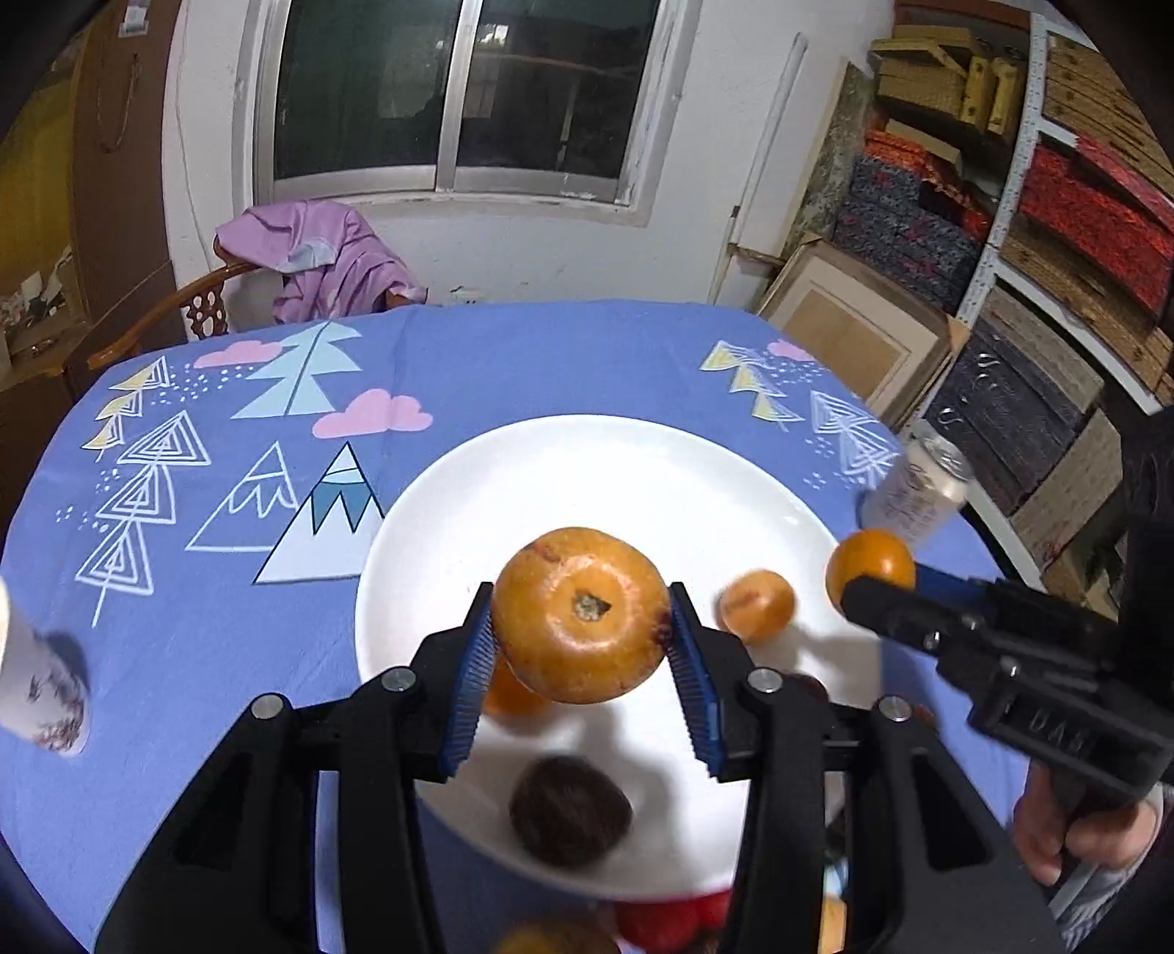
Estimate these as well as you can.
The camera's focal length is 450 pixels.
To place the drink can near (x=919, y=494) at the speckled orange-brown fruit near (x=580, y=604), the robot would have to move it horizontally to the left in the image.
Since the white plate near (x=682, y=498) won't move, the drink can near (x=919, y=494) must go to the left in the image to meet it.
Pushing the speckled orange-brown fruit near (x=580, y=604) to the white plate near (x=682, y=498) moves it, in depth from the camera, farther
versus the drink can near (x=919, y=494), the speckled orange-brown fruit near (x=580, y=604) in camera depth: closer
